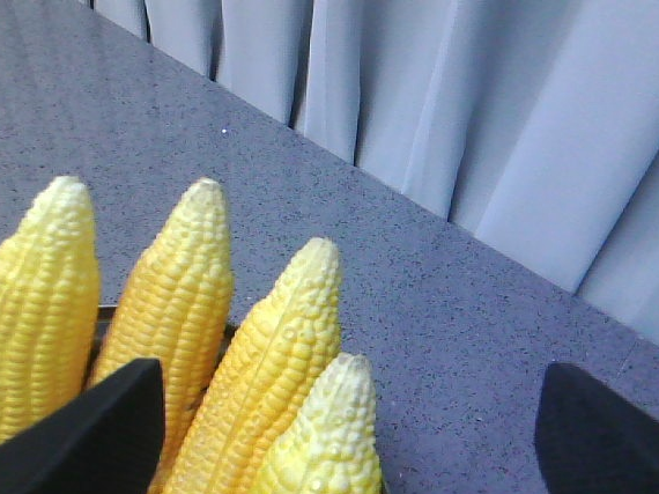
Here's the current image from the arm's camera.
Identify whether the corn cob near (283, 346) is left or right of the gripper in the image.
Looks like left.

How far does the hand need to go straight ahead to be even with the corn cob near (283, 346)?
3.2in more.

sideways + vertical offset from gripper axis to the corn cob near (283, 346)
It's 1.0in left and 1.3in down.

